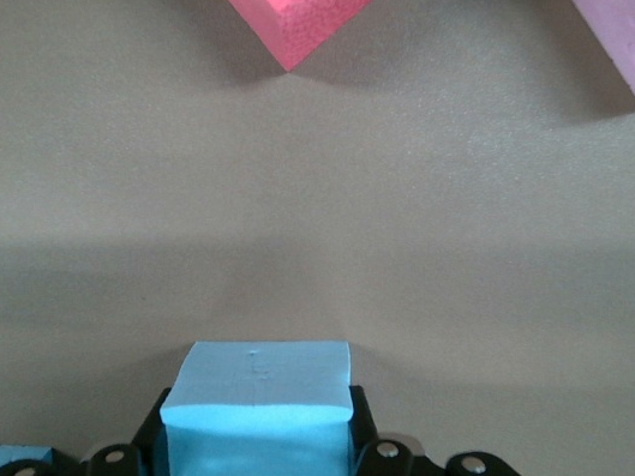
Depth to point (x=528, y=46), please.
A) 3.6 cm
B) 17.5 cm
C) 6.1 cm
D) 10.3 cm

B

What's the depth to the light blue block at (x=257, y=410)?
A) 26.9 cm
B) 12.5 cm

B

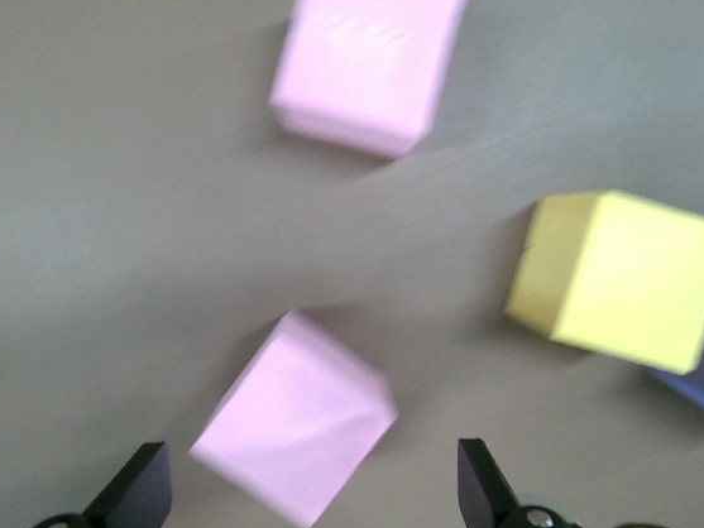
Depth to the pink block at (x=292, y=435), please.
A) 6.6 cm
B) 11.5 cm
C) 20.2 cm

C

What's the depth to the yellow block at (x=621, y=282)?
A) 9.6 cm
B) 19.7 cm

B

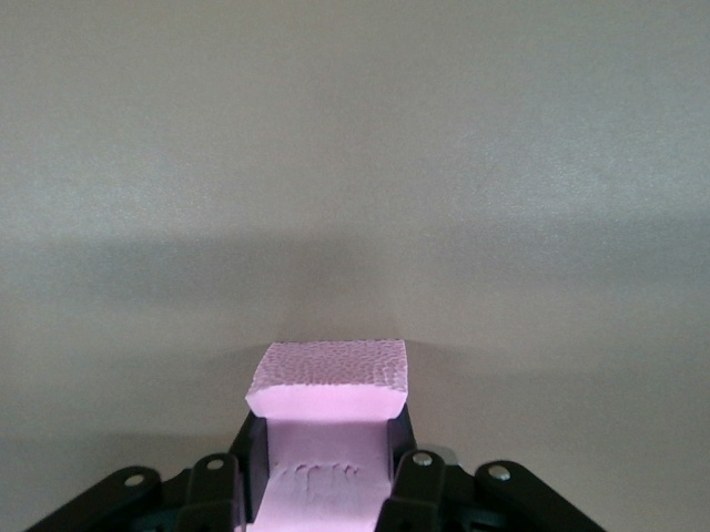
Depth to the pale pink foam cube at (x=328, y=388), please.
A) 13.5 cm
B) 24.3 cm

A

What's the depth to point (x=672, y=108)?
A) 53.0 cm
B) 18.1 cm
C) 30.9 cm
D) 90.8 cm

B

